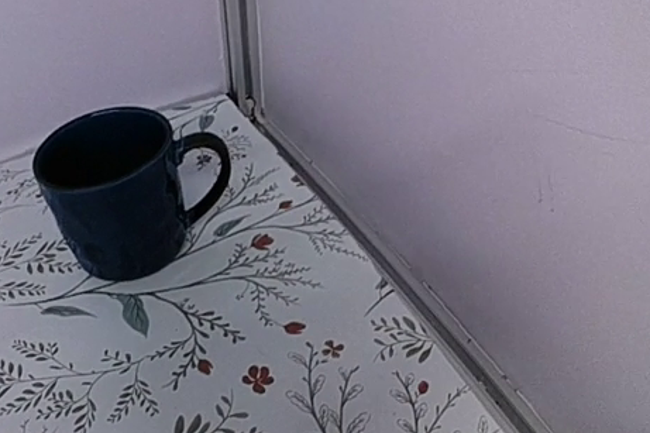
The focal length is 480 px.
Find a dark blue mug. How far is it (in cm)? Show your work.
Position in the image: (86, 160)
Edge pixels: (58, 224), (224, 141)
Span in the image = √((224 − 58)² + (224 − 141)²) = 186 px
Real span ≈ 11.3 cm
Distance from the camera = focal length × real span / span in the image = 480 × 11.3 / 186 = 29.2 cm
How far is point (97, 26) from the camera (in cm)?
41.8
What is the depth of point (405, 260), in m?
0.368
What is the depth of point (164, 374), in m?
0.260
